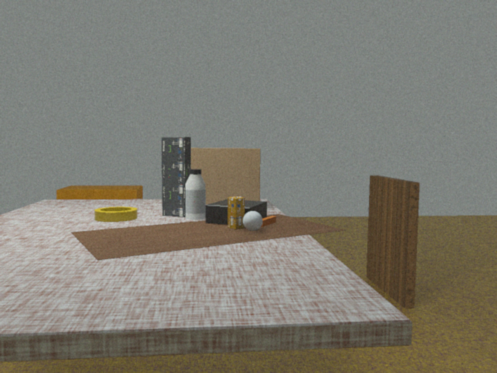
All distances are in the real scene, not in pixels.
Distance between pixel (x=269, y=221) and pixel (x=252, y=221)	10.9 cm
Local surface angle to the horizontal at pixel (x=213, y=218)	90 degrees
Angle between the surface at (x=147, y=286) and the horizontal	0 degrees
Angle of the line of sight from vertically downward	85 degrees
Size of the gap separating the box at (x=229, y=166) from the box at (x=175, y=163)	13.3 cm
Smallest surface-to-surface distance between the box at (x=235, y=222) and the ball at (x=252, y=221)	1.0 cm
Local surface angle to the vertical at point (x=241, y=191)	0 degrees
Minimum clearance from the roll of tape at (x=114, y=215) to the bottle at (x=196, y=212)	12.2 cm
